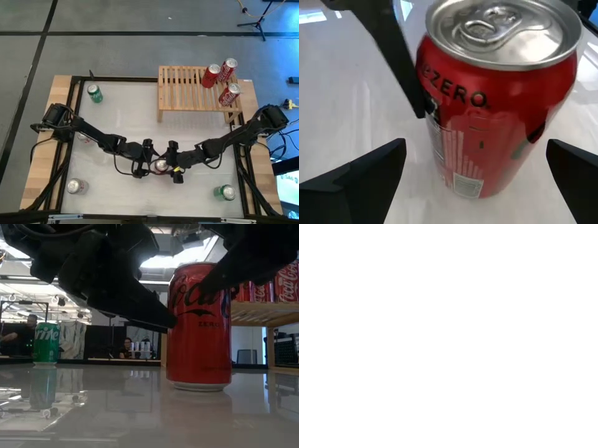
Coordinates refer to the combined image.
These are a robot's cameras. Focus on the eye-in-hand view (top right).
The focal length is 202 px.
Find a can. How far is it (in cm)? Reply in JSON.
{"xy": [499, 93], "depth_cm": 6.9}
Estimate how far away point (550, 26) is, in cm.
7.9
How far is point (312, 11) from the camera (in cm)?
33.1
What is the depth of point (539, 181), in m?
0.16
